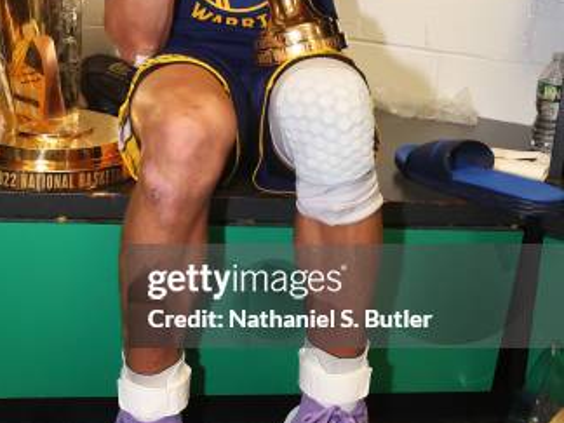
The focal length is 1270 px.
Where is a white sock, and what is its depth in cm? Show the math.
Pixel: (333, 376)
Edges: (300, 364), (368, 389)
Size in pixels = √((368 - 300)² + (389 - 364)²) = 72 px
Actual size ≈ 9.4 cm
Depth = focal length × actual size / size in pixels = 1270 × 9.4 / 72 = 165.8 cm
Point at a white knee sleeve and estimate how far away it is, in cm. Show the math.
Pixel: (326, 138)
Edges: (308, 58), (345, 223)
Size in pixels = √((345 - 308)² + (223 - 58)²) = 169 px
Actual size ≈ 21.5 cm
Depth = focal length × actual size / size in pixels = 1270 × 21.5 / 169 = 161.6 cm
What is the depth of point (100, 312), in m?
1.815
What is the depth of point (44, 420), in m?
1.873
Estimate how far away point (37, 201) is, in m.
1.769
